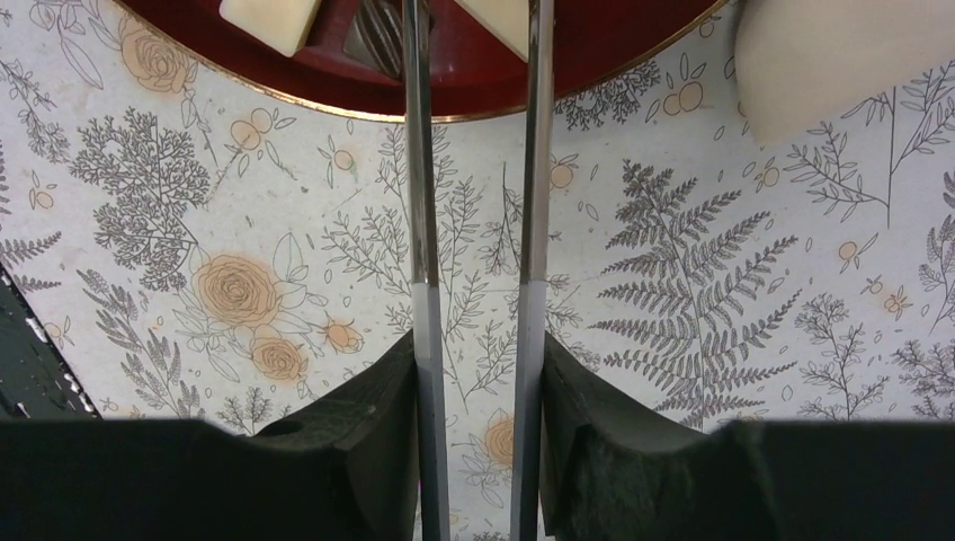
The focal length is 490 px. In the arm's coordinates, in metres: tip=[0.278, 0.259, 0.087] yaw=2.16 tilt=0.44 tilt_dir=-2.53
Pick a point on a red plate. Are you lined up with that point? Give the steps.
Red plate: at (608, 36)
Spot straight below the gripper: (483, 241)
Error right in the picture ≈ 0.045 m
Error up in the picture ≈ 0.084 m
Picture right, in the arm's axes = (cos(yaw), sin(yaw)) = (cos(2.16), sin(2.16)) = (-0.556, 0.831)
Picture up, in the arm's axes = (-sin(yaw), cos(yaw)) = (-0.831, -0.556)
Move = error right × picture right + error up × picture up = 0.045 × (-0.556, 0.831) + 0.084 × (-0.831, -0.556) = (-0.095, -0.009) m
Goal = tip + move = (0.278, 0.259) + (-0.095, -0.009) = (0.183, 0.250) m
Distance to move = √((-0.095)² + (-0.009)²) = 0.095 m
Lined up (within 0.02 m)? 0.095 ≥ 0.02, so no
